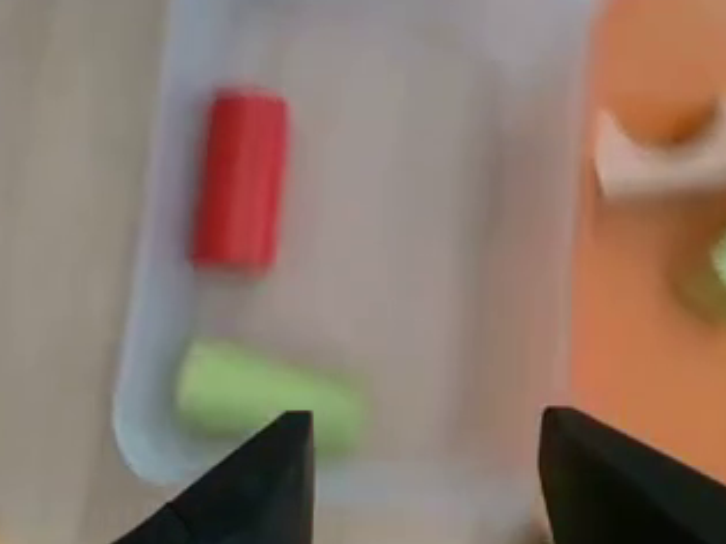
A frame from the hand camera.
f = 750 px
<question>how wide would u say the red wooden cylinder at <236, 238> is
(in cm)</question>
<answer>2.9 cm</answer>
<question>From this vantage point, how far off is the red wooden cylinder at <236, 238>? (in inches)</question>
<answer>9.9 in</answer>
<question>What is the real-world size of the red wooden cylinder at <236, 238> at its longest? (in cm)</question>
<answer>6.3 cm</answer>
